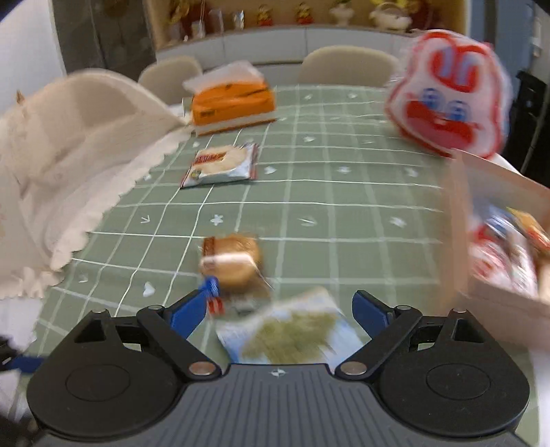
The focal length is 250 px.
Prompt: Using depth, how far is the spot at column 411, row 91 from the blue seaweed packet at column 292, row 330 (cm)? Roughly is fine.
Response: 38 centimeters

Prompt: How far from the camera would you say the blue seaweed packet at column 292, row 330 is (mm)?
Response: 171 millimeters

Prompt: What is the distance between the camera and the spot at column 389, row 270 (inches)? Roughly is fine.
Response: 9 inches

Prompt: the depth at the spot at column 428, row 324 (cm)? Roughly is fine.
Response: 7 centimeters

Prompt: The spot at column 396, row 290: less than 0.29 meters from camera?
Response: yes

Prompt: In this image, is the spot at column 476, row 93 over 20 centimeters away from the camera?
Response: yes

